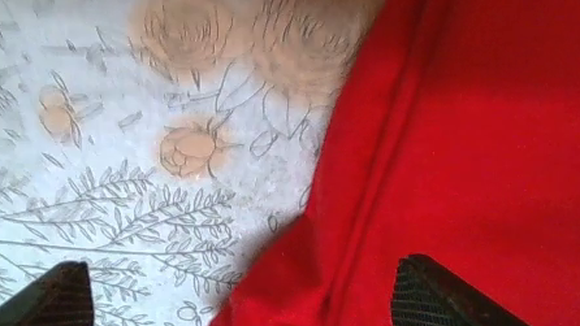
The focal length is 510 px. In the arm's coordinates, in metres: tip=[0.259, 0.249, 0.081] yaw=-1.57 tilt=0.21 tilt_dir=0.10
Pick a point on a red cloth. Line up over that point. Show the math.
Red cloth: at (487, 142)
Spot straight below the gripper: (246, 152)
Error right in the picture ≈ 0.070 m
Error up in the picture ≈ 0.008 m
Picture right, in the arm's axes = (cos(yaw), sin(yaw)) = (cos(-1.57), sin(-1.57)) = (0.001, -1.000)
Picture up, in the arm's axes = (-sin(yaw), cos(yaw)) = (1.000, 0.001)
Move = error right · picture right + error up · picture up = 0.070 · (0.001, -1.000) + 0.008 · (1.000, 0.001) = (0.008, -0.070) m
Target = tip + move = (0.259, 0.249) + (0.008, -0.070) = (0.267, 0.179) m
Distance to move = √(0.008² + (-0.070)²) = 0.070 m
Lined up to begin with (within 0.02 m)? 0.070 ≥ 0.02, so no
